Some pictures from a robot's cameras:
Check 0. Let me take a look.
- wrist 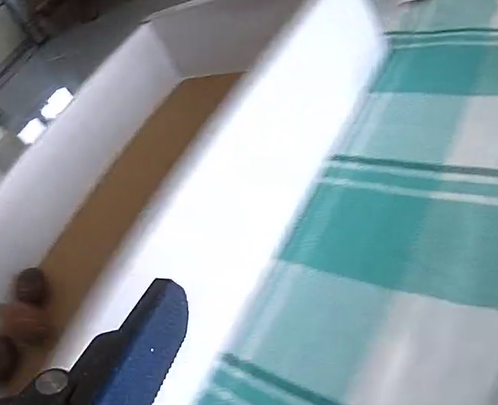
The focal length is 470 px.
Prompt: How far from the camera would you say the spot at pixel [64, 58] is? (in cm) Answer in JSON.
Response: {"value_cm": 364.9}

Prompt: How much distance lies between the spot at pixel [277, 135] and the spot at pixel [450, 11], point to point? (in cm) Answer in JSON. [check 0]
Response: {"value_cm": 24.3}

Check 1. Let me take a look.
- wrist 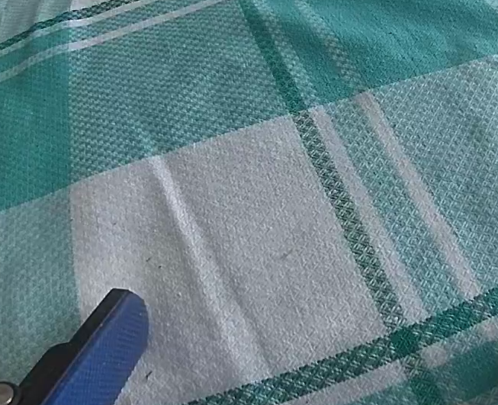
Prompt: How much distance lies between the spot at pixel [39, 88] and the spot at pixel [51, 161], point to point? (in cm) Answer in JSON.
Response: {"value_cm": 4.3}

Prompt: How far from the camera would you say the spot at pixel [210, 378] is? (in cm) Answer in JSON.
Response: {"value_cm": 10.9}

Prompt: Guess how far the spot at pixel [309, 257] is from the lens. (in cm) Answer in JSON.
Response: {"value_cm": 12.1}

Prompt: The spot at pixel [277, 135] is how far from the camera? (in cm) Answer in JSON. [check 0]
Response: {"value_cm": 32.1}

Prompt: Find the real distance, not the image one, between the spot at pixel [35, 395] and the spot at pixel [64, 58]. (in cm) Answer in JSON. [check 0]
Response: {"value_cm": 408.1}

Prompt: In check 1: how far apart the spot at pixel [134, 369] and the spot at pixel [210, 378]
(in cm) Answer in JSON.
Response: {"value_cm": 2.1}

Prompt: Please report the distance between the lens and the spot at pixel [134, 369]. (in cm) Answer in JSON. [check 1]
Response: {"value_cm": 11.4}

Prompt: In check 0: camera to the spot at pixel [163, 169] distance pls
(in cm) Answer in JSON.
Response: {"value_cm": 46.7}

